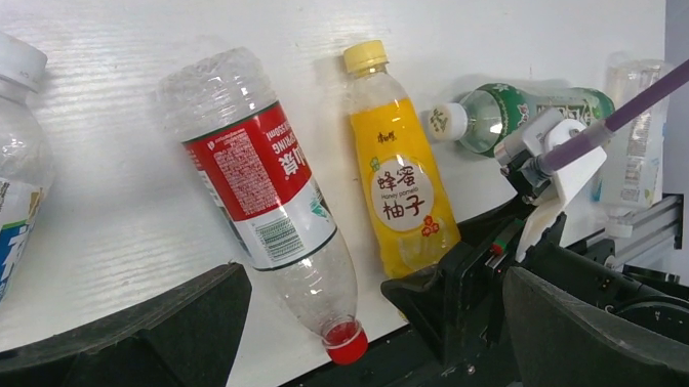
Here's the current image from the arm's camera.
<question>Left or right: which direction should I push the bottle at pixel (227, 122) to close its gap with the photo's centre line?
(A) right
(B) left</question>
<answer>(A)</answer>
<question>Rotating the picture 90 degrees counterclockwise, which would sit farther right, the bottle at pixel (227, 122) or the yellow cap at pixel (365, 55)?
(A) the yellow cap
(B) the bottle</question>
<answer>(B)</answer>
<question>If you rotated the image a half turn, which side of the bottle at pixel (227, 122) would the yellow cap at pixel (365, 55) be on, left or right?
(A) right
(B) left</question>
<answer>(B)</answer>
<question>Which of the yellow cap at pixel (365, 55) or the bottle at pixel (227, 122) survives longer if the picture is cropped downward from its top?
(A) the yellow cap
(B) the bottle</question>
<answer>(B)</answer>
